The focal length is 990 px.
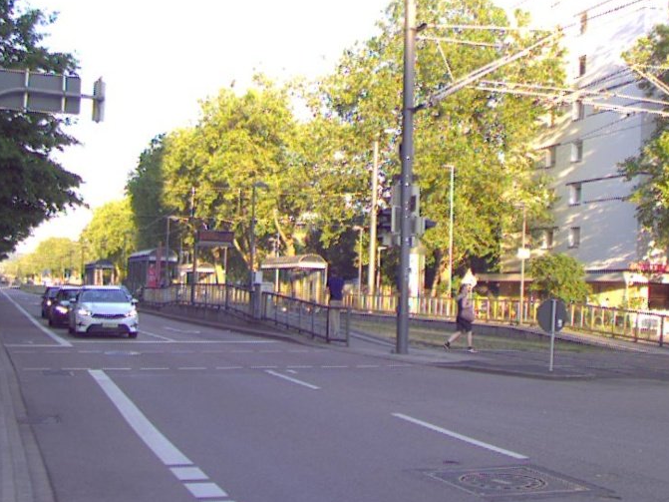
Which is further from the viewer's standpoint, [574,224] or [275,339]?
[574,224]

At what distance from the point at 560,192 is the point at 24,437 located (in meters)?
62.5

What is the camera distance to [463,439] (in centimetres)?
1016

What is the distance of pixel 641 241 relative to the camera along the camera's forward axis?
200ft

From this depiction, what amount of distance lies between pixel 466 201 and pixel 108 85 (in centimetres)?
4559

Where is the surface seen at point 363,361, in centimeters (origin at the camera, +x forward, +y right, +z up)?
(1922, 53, -207)

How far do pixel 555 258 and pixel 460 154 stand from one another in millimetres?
9756

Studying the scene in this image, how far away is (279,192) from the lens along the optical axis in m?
78.9

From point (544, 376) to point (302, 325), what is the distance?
1193 cm

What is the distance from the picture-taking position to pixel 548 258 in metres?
58.9

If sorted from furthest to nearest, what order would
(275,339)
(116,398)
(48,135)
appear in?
(48,135), (275,339), (116,398)

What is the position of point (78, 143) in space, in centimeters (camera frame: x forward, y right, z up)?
(3834, -1009, 407)

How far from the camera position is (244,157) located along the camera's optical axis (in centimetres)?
7552

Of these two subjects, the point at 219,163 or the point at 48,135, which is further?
the point at 219,163

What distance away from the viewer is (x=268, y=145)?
3066 inches

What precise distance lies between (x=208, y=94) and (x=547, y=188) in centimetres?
2745

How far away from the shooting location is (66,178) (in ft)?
127

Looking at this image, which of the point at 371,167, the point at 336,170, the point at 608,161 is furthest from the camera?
the point at 371,167

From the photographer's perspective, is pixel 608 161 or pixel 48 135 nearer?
pixel 48 135

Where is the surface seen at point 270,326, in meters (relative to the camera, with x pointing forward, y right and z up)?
(30.59, -2.02, -2.27)

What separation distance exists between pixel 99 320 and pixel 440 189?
39671 millimetres

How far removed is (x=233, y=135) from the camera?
249 feet

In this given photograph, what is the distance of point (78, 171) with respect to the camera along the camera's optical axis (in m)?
39.1
